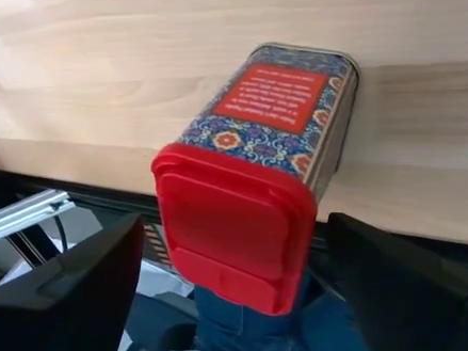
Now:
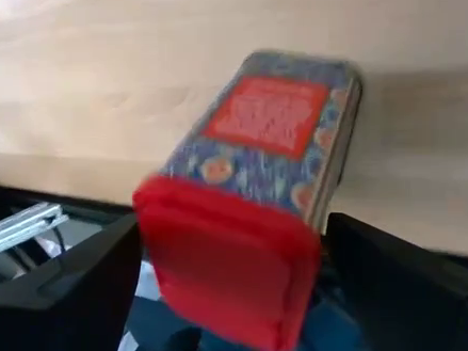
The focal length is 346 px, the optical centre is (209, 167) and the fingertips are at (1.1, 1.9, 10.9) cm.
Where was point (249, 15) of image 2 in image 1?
[258, 12]
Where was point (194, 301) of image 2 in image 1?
[205, 265]
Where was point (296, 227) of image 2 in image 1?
[295, 187]
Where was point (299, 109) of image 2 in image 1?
[300, 93]
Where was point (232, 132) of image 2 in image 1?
[241, 111]
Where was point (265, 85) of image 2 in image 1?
[270, 73]
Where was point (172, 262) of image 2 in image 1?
[184, 223]
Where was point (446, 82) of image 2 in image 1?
[438, 75]
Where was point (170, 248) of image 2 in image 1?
[183, 208]
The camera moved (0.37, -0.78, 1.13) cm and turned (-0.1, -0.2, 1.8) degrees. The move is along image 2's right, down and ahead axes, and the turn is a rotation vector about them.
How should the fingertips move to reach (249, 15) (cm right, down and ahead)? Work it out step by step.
Same point in image 1: (258, 12)
Lens distortion: small
Corrected for the turn = (258, 12) rotated by (0.1, 0.2, -1.8) degrees = (254, 10)
Shift in x = 254 - 249 = 5 px, too small to triangulate
Depth by eye ≈ 12.8 cm
Right of the camera = (x - centre x) · depth / focal length = (249 - 209) · 12.8 / 346 = 1.5 cm
Down from the camera = (y - centre y) · depth / focal length = (15 - 167) · 12.8 / 346 = -5.6 cm
From the fingertips = (right, down, depth) - fingertips = (1.5, -5.6, 12.8) - (1.1, 1.9, 10.9) = (0.4, -7.5, 1.9) cm
Between the fingers? no
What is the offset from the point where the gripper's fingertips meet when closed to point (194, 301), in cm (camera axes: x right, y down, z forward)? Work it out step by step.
Same point in image 1: (205, 265)
Lens distortion: small
Corrected for the turn = (205, 265) rotated by (0.1, 0.2, -1.8) degrees = (209, 264)
Shift in y = 264 - 301 = -37 px
Pixels from centre = 264 - 167 = 97 px
Depth = (focal length · move down - pixels from centre · move ahead) / shift = (346 · (-0.78) - 97 · 1.13) / (-37) = (-269.88 - 109.61) / (-37) = -379.49 / (-37) = 10.3 cm
Right of the camera = (x - centre x) · depth / focal length = (194 - 209) · 10.3 / 346 = -0.4 cm
Down from the camera = (y - centre y) · depth / focal length = (301 - 167) · 10.3 / 346 = 4.0 cm
From the fingertips = (right, down, depth) - fingertips = (-0.4, 4.0, 10.3) - (1.1, 1.9, 10.9) = (-1.5, 2.1, -0.6) cm
Between the fingers? no
